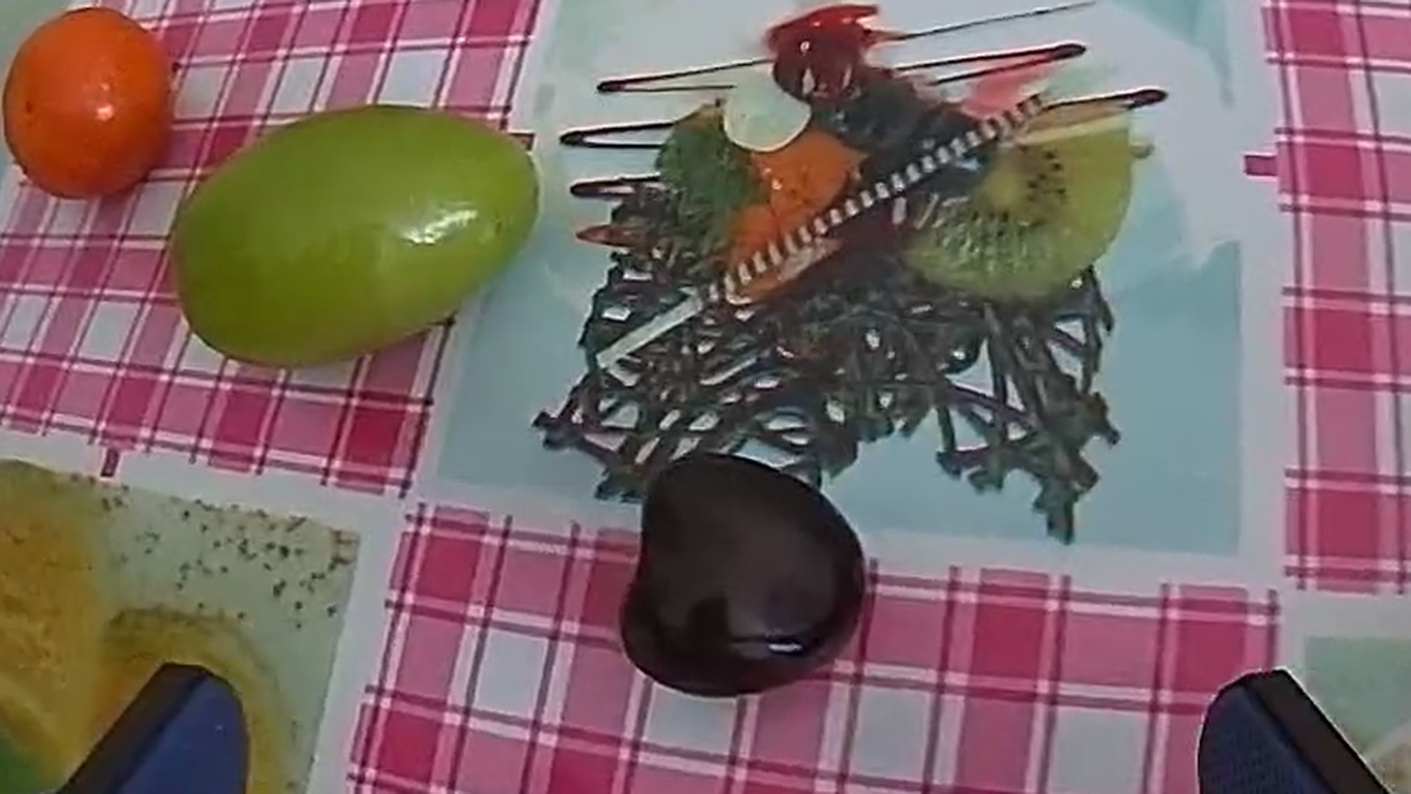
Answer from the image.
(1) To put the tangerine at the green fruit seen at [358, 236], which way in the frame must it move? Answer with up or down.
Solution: down
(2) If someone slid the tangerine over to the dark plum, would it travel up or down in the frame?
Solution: down
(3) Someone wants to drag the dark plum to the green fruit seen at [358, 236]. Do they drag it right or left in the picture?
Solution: left
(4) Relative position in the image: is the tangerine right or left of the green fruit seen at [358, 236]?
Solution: left
